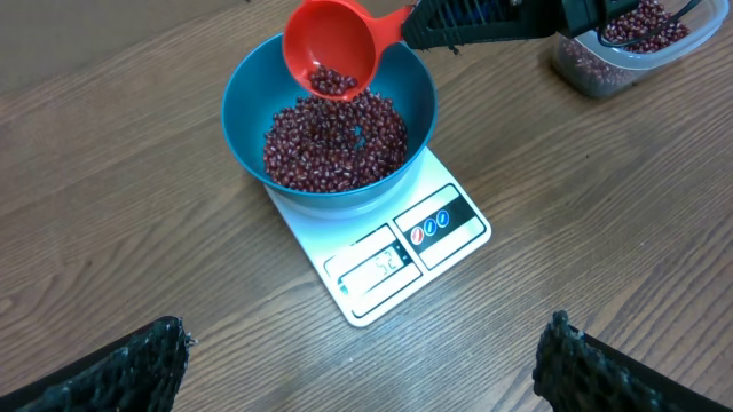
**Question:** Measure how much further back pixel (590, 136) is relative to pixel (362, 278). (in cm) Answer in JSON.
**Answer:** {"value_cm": 7.8}

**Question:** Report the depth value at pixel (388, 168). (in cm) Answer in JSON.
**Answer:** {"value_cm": 32.3}

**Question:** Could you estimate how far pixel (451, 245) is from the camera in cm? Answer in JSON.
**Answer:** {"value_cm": 33.1}

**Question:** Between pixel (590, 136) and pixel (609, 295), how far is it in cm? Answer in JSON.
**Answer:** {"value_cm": 17.1}

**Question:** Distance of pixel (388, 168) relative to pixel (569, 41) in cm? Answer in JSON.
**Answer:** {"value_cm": 24.3}

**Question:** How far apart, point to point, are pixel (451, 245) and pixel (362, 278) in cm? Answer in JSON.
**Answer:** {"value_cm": 8.5}

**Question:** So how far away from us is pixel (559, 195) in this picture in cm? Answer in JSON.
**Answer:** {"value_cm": 36.8}

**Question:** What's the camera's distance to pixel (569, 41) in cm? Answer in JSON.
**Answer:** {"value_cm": 38.2}

